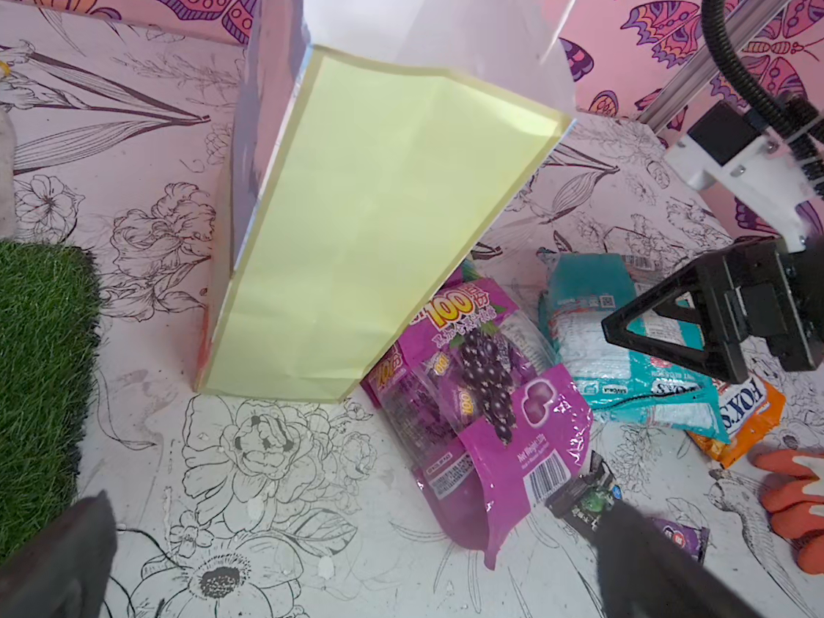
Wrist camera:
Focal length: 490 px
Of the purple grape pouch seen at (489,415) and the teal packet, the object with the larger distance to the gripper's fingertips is the teal packet.
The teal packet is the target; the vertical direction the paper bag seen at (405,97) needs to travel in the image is down.
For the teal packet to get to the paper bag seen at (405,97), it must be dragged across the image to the left.
